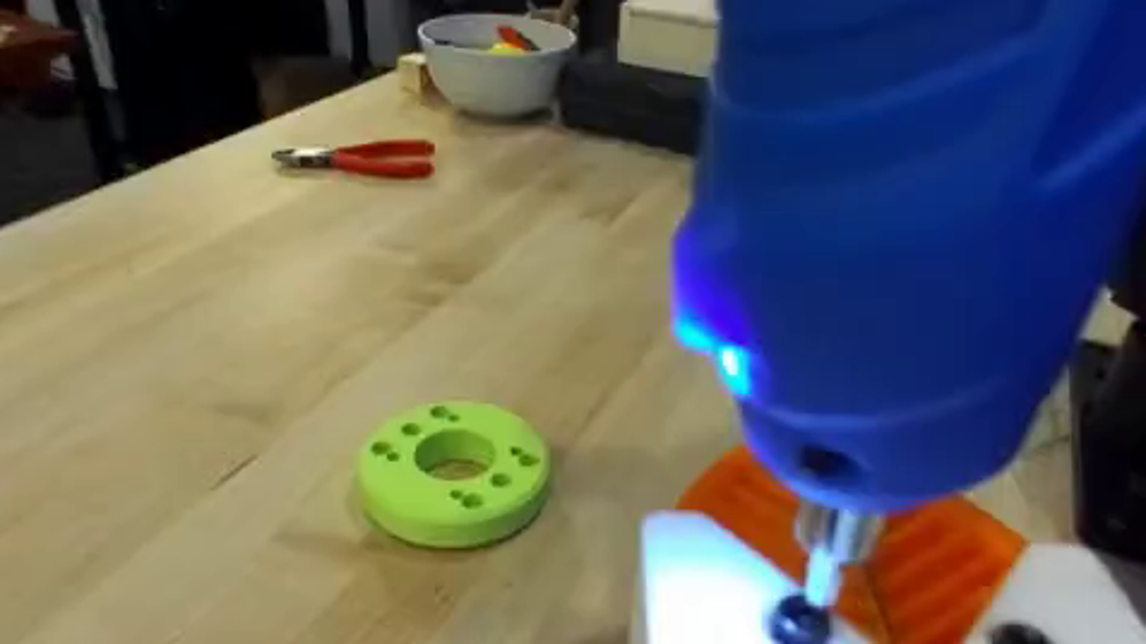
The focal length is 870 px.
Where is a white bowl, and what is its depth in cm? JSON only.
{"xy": [493, 68], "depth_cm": 79.9}
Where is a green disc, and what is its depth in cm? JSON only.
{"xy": [452, 472], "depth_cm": 42.6}
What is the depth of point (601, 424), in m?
0.47
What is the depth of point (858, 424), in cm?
11.2
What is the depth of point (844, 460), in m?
0.11
